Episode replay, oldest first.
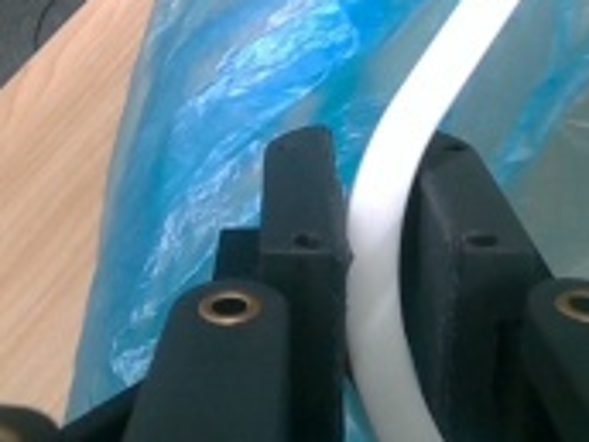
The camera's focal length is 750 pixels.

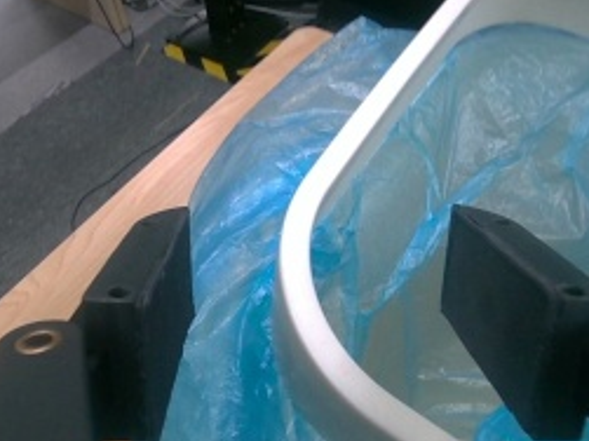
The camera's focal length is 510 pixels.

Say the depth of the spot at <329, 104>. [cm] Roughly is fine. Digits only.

17

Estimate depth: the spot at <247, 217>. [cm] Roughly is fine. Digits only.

15

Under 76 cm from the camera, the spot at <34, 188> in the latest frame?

no

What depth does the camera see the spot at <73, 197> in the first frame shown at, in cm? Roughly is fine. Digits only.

46

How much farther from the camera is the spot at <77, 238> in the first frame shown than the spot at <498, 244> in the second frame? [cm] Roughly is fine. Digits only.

37

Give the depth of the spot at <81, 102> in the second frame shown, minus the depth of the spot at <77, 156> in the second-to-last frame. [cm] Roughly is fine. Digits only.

100

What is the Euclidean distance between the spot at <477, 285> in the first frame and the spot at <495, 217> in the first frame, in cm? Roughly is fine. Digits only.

1

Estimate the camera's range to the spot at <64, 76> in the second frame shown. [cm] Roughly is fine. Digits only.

155

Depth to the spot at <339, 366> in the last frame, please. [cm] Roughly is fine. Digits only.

10

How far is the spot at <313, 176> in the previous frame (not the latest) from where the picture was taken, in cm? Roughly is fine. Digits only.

10

